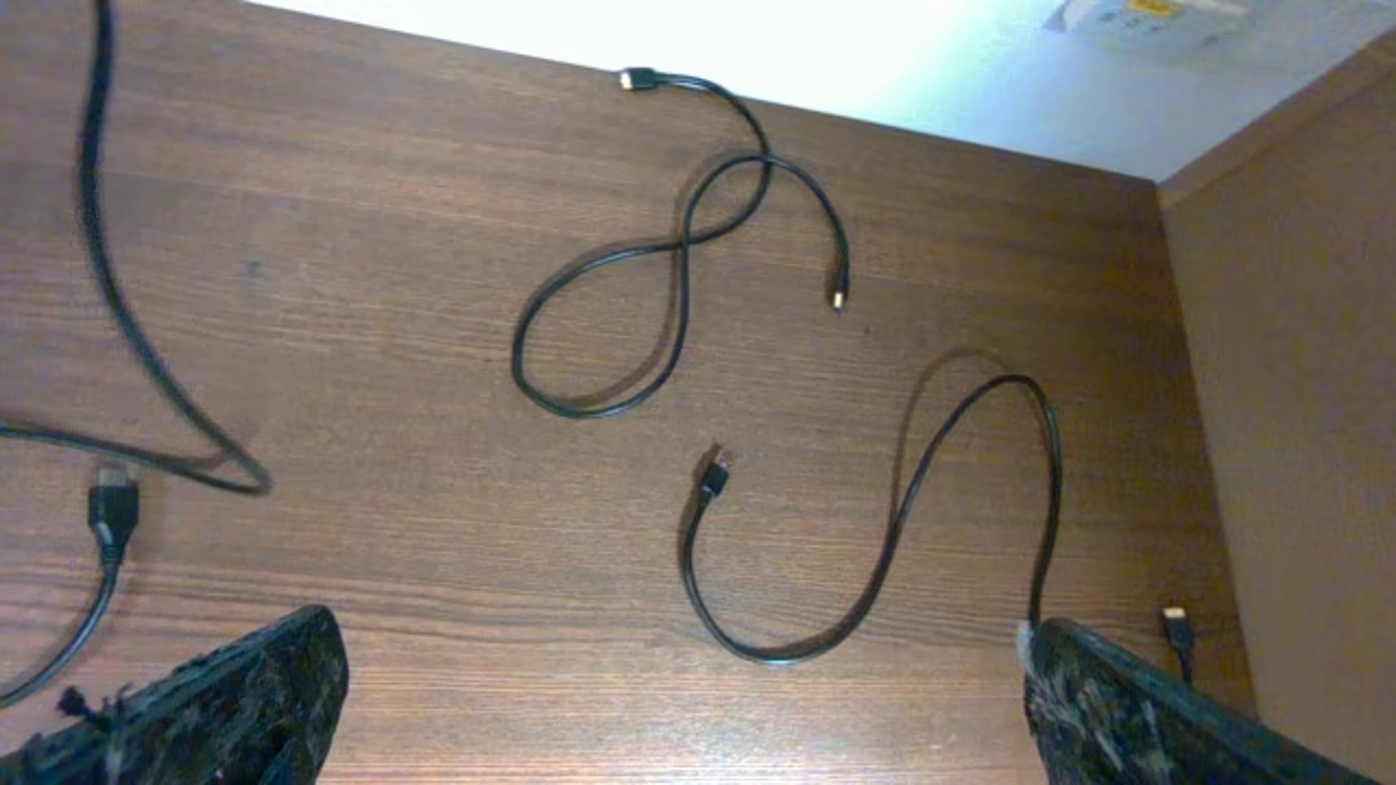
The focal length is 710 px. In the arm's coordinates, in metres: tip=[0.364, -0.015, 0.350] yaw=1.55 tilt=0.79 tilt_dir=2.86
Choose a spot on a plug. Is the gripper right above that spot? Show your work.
Plug: pixel (114, 498)
Where the gripper would land: (541, 634)
Gap right in the image ≈ -0.235 m
Gap up in the image ≈ 0.067 m
Image right, in the arm's axes = (cos(yaw), sin(yaw)) = (cos(1.55), sin(1.55)) = (0.021, 1.000)
Image up, in the arm's axes = (-sin(yaw), cos(yaw)) = (-1.000, 0.021)
Move = gap right × image right + gap up × image up = -0.235 × (0.021, 1.000) + 0.067 × (-1.000, 0.021) = (-0.072, -0.234) m
Goal = tip + move = (0.364, -0.015) + (-0.072, -0.234) = (0.292, -0.249) m
Length of the move = √((-0.072)² + (-0.234)²) = 0.245 m
Lined up (within 0.02 m)? 0.245 ≥ 0.02, so no
